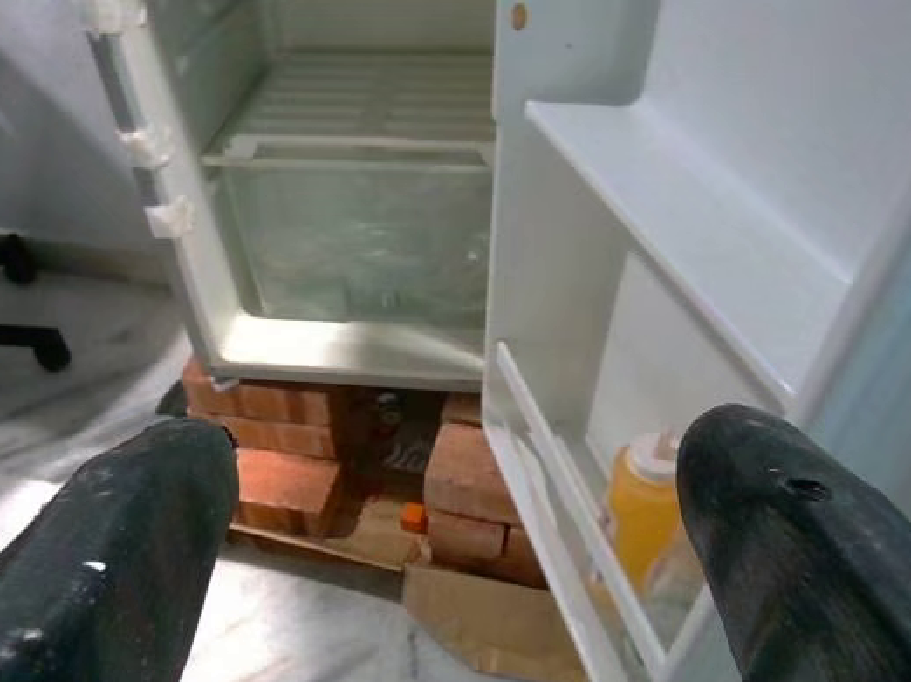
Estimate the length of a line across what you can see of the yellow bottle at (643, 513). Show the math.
Physical span ≈ 9.2 cm
Edges: (640, 437), (646, 575)
Span in pixels = sqrt((646 - 640)^2 + (575 - 437)^2) = 138 px
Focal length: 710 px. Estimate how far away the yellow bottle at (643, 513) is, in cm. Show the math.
Depth = focal length * physical span / span in pixels = 710 * 9.2 / 138 = 47.3 cm
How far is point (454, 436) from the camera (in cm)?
82.4
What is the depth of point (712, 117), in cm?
41.3
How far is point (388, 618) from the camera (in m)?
0.865
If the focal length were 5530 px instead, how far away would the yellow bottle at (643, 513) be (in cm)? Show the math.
Depth = focal length * physical span / span in pixels = 5530 * 9.2 / 138 = 368.7 cm
